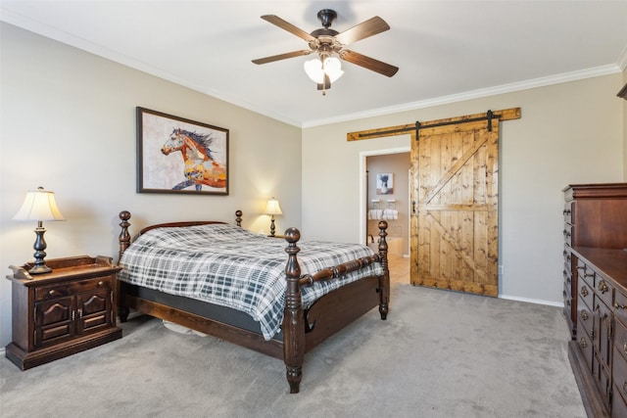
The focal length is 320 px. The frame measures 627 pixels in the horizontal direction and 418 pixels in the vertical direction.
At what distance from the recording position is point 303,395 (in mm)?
1952

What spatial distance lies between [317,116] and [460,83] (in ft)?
7.44

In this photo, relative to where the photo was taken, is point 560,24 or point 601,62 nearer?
point 560,24

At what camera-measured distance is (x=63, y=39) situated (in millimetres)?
2777

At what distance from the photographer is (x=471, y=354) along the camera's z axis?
2.47m

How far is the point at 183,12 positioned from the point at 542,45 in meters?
3.15

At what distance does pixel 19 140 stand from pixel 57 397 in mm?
1976

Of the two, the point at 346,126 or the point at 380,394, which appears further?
the point at 346,126

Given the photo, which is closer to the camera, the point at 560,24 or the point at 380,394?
the point at 380,394

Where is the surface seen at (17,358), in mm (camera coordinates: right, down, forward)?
(-2138, 1081, 2295)

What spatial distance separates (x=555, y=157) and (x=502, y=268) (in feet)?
4.79

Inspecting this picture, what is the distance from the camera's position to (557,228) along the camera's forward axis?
368 cm

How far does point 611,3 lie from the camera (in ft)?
7.62

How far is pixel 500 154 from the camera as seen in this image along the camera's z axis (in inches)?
158

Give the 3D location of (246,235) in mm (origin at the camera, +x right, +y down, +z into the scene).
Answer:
(-829, 327, 3932)

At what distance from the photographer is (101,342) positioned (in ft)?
8.62

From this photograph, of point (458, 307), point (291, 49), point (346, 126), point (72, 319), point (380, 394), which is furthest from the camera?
point (346, 126)

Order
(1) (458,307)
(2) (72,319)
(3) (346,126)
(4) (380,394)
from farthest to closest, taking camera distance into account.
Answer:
(3) (346,126) → (1) (458,307) → (2) (72,319) → (4) (380,394)

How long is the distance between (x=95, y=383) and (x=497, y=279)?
4.22 metres

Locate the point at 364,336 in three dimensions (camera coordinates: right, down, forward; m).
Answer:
(0.46, 1.13, 2.82)

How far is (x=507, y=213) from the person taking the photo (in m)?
3.98

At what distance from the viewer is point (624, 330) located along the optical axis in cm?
131

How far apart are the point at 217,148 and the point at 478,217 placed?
3.51m
